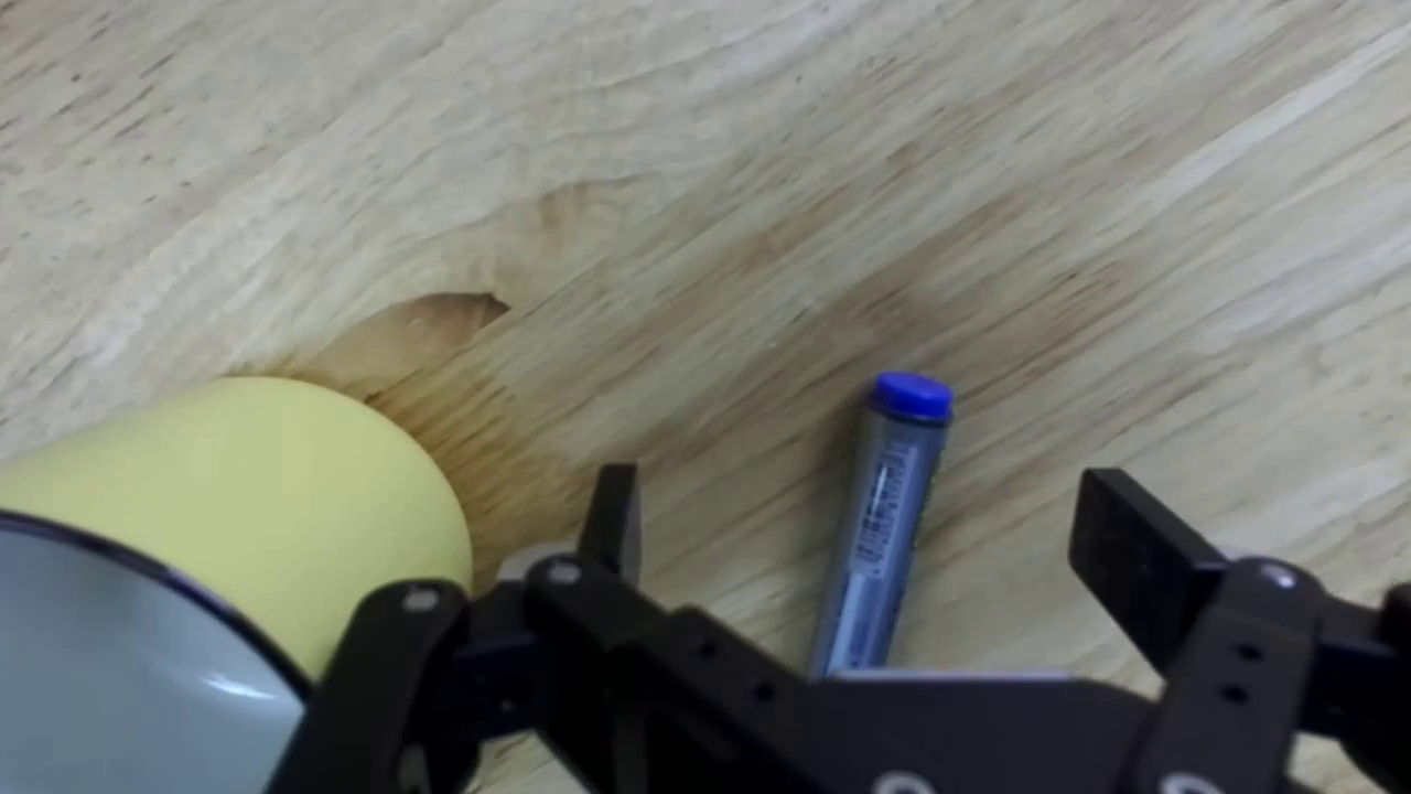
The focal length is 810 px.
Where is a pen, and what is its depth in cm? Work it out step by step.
Position in the image: (879, 529)
Opposite edges: (846, 521), (916, 537)
Apparent size = √((916 - 846)² + (537 - 521)²) = 72 px
Physical size ≈ 1.5 cm
Distance from the camera = focal length × physical size / apparent size = 810 × 1.5 / 72 = 16.9 cm
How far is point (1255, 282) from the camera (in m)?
0.184
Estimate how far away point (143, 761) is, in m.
0.169
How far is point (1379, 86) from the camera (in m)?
0.173
